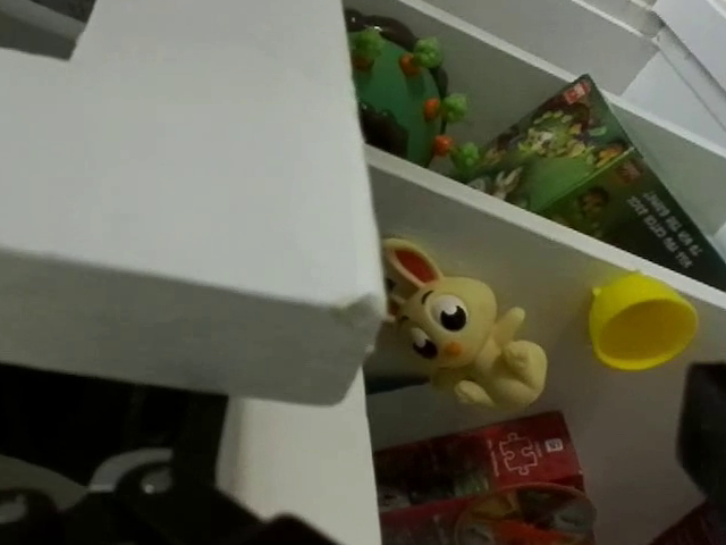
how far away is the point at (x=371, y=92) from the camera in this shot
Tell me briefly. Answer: The point at (x=371, y=92) has a depth from the camera of 26.4 in.
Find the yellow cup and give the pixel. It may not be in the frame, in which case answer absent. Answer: (x=640, y=324)
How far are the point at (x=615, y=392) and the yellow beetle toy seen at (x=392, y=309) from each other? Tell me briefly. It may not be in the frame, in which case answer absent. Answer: absent
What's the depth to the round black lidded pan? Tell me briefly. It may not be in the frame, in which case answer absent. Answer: absent
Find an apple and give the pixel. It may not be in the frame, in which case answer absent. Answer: absent
